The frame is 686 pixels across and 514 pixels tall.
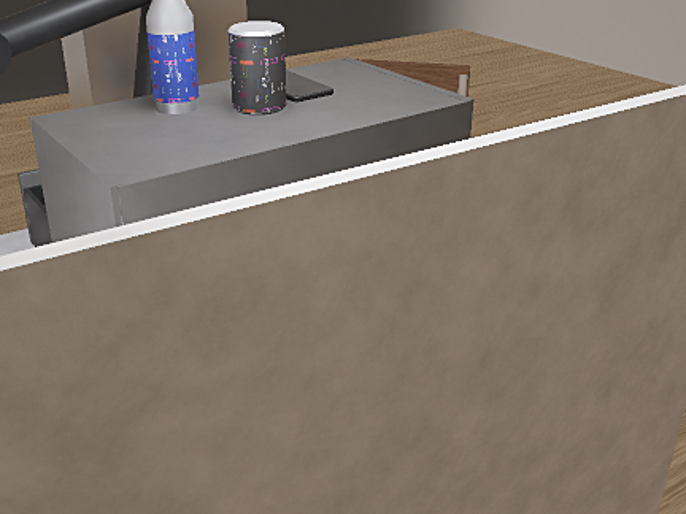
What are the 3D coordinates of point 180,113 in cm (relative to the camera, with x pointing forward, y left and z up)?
(106.0, 22.0, 19.4)

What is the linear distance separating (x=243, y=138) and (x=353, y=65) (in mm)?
370

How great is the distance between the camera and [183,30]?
3.328ft

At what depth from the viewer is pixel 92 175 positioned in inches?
34.60

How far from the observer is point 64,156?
0.96 metres

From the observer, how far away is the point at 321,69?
4.133 feet

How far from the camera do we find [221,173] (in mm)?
912

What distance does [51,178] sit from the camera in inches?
40.85

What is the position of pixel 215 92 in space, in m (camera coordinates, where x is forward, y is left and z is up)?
(1.146, 0.187, 0.240)

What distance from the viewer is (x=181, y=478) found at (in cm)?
64.5

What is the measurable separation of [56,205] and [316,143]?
1.215 ft

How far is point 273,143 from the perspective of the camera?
3.147 feet

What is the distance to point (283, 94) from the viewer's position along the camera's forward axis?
3.483 ft

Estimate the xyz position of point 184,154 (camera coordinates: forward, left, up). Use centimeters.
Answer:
(92.6, 18.6, 12.1)
